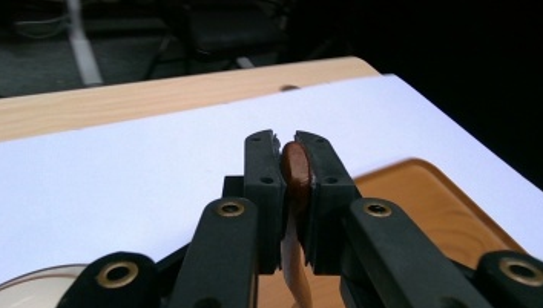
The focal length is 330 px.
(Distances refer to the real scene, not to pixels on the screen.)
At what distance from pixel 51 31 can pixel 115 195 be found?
1.710m

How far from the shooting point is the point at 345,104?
1.850 ft

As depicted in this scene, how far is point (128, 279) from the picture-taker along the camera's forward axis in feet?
0.184

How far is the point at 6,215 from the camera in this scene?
0.960ft

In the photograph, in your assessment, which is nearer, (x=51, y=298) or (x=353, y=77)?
(x=51, y=298)

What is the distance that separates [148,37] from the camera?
5.894 ft

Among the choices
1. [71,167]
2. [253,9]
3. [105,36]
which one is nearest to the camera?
[71,167]

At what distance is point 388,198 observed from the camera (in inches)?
17.04

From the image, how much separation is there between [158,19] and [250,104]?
5.755ft

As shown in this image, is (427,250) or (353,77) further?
(353,77)

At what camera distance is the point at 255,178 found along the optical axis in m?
0.085

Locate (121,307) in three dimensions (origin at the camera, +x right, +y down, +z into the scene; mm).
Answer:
(-23, 24, 50)

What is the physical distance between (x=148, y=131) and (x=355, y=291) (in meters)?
0.380

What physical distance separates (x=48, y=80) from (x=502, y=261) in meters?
1.694

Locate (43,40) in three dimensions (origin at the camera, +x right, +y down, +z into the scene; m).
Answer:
(-1.092, -0.544, 1.563)

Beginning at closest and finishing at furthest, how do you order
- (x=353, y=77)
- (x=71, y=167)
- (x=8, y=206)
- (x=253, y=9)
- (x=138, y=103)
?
(x=8, y=206)
(x=71, y=167)
(x=138, y=103)
(x=353, y=77)
(x=253, y=9)

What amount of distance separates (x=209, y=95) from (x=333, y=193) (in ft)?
1.522

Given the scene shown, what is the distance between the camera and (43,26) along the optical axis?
162.4cm

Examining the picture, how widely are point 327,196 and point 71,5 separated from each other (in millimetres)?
1779

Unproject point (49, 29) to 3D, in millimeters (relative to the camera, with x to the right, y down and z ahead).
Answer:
(-1100, -617, 1620)

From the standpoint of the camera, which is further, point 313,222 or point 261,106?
point 261,106

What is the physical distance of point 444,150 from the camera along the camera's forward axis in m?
0.547

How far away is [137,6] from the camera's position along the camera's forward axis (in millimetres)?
1992
